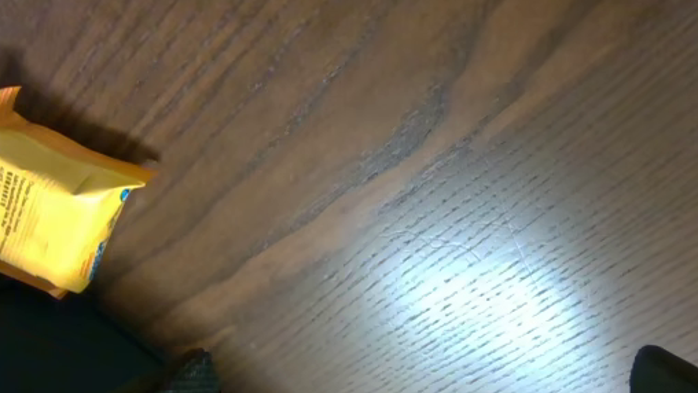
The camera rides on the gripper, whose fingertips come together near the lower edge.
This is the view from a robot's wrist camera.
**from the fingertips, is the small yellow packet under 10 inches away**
Yes.

